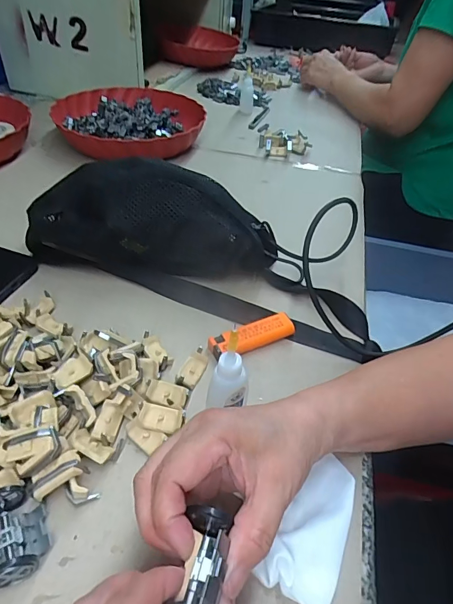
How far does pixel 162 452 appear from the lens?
216 millimetres

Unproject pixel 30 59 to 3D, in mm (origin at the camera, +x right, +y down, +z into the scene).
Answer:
(-390, -481, 791)

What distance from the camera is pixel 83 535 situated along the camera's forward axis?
0.819ft

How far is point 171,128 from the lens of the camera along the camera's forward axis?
0.651 metres

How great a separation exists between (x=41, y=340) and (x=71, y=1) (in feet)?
2.179

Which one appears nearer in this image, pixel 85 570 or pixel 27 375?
pixel 85 570

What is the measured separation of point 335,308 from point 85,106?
60.0 cm

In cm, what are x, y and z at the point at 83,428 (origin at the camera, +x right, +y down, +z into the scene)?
(-10.4, 9.2, 28.9)

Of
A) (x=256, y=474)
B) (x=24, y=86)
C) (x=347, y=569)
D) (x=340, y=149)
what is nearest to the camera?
(x=256, y=474)

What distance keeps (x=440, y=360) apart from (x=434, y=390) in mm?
29

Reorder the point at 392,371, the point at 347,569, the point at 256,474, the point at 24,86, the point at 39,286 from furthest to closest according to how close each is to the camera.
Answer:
the point at 24,86
the point at 39,286
the point at 392,371
the point at 347,569
the point at 256,474

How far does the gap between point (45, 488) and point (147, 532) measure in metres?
0.092

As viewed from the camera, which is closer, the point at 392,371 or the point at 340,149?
the point at 392,371

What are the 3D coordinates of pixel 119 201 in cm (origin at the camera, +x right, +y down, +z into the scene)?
(-10.1, -9.5, 37.6)

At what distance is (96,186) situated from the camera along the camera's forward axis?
38.7 cm

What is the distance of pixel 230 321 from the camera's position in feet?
1.286

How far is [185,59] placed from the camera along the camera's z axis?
1.055 metres

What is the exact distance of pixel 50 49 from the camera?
764mm

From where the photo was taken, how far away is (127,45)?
28.48 inches

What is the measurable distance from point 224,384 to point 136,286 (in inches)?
7.11

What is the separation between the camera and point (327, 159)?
2.185 feet

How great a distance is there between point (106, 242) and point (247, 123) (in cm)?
54.0

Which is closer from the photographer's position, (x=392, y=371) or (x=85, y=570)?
(x=85, y=570)
